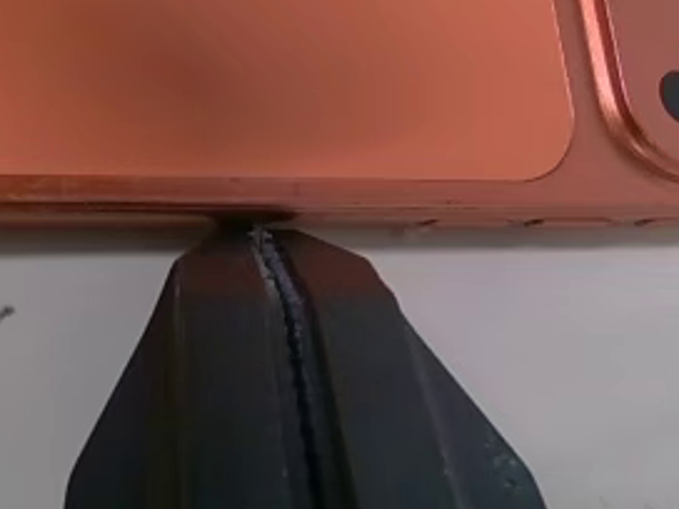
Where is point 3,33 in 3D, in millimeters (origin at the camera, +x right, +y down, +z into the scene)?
(-30, -20, 84)

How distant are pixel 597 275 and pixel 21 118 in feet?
0.236

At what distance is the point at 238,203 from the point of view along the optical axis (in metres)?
0.090

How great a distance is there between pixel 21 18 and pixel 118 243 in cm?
2.3

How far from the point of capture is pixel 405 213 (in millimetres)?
99

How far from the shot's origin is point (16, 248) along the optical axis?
8.9cm

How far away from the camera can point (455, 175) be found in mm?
101

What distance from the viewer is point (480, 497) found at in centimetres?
6.5

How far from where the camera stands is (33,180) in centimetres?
8.2

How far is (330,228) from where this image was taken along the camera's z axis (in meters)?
0.101

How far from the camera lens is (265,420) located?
66mm

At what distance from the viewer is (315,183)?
9.4 centimetres

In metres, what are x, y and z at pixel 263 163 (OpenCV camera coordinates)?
(-0.007, -0.008, 0.092)

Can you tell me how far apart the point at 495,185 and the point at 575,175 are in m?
0.011

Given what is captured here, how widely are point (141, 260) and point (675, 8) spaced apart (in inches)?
2.81

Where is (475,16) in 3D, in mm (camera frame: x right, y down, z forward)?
(14, -25, 107)
